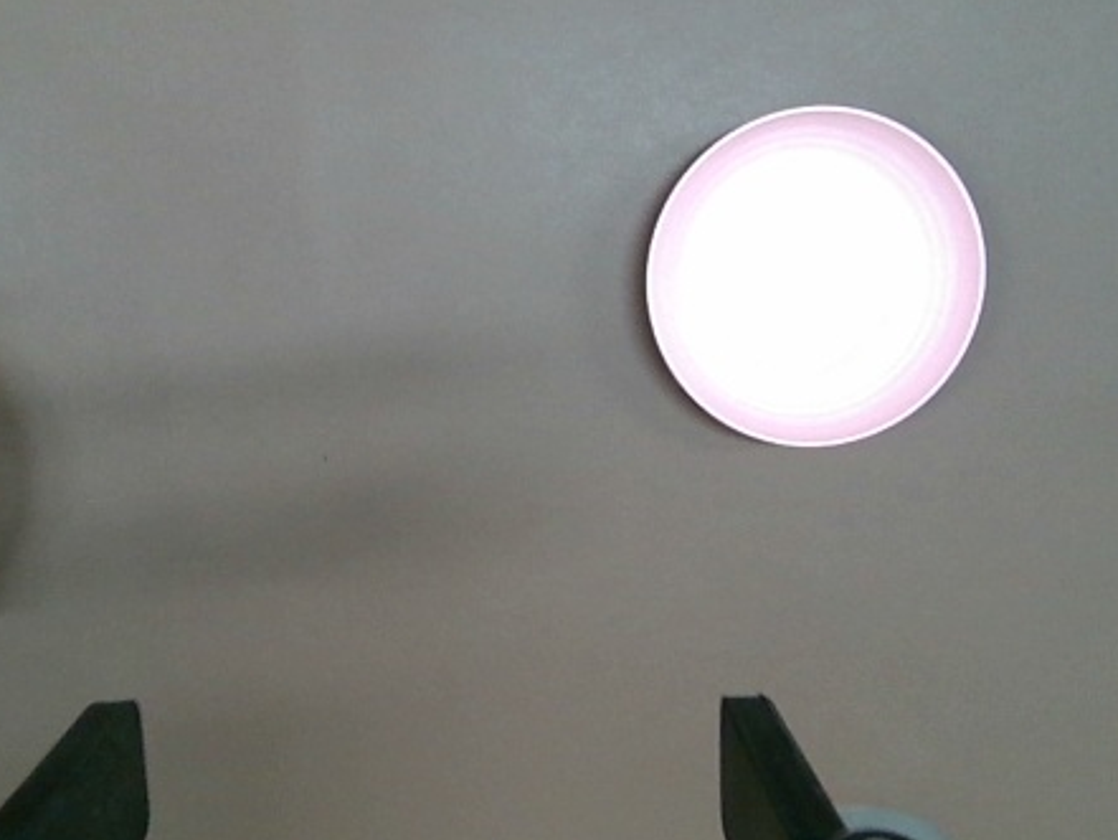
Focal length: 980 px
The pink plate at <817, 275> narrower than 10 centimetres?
no
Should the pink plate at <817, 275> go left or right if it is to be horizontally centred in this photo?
left
